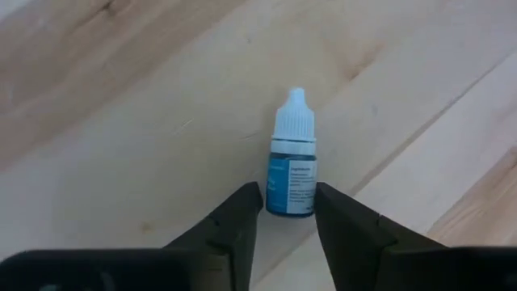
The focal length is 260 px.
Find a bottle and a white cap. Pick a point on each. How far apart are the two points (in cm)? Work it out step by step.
Bottle: at (292, 169), depth ≈ 9.4 cm
White cap: at (293, 141), depth ≈ 9.6 cm
Gap across the image ≈ 1.0 cm
Depth gap = 9.6 - 9.4 = 0.2 cm
Distance = sqrt(gap across the image^2 + depth gap^2) = sqrt(1.0^2 + 0.2^2) = 1.0 cm
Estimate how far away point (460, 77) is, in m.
0.125
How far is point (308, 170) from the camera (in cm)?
9.6
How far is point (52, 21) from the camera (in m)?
0.085
